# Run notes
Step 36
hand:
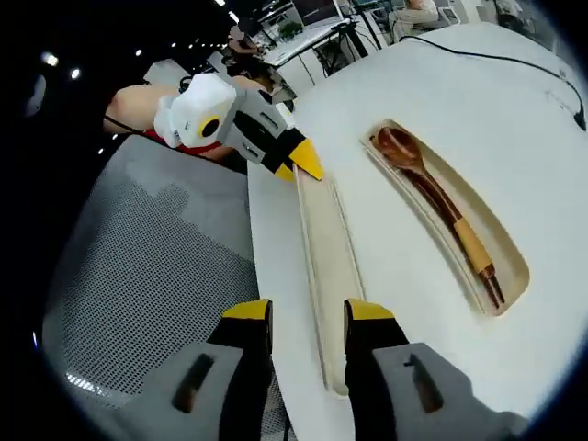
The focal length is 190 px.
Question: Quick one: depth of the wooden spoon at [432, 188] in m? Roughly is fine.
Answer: Maybe 0.15 meters.

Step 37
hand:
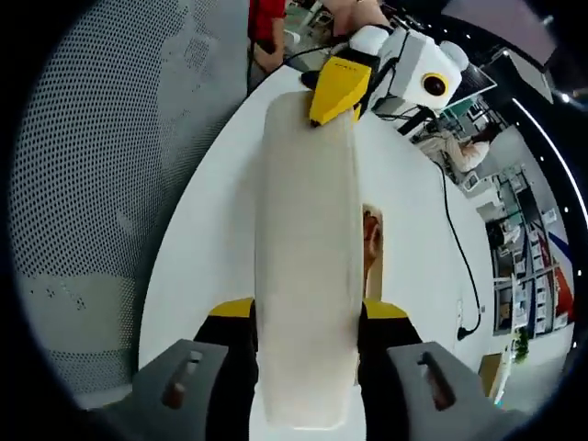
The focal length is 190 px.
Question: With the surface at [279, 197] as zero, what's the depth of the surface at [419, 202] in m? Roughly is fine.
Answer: The surface at [419, 202] sits 0.27 meters further back.

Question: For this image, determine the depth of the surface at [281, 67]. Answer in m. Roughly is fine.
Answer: 0.37 meters from the camera.

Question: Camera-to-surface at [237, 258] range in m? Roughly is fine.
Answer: Roughly 0.18 meters from the viewpoint.

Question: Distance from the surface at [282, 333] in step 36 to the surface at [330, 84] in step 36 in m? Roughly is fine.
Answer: Best guess: 0.50 meters.

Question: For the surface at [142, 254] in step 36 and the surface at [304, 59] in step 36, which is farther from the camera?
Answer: The surface at [304, 59] in step 36 is further.

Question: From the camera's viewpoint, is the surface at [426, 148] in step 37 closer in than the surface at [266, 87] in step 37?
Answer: No.

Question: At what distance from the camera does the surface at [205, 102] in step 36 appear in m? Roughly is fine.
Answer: Somewhere near 0.14 meters.

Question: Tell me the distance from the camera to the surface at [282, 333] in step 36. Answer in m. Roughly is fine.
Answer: Looks like 0.18 meters.

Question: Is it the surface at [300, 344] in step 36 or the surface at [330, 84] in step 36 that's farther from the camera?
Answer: Probably the surface at [330, 84] in step 36.

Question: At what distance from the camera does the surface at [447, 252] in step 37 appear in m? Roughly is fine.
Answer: The surface at [447, 252] in step 37 sits about 0.37 meters away.

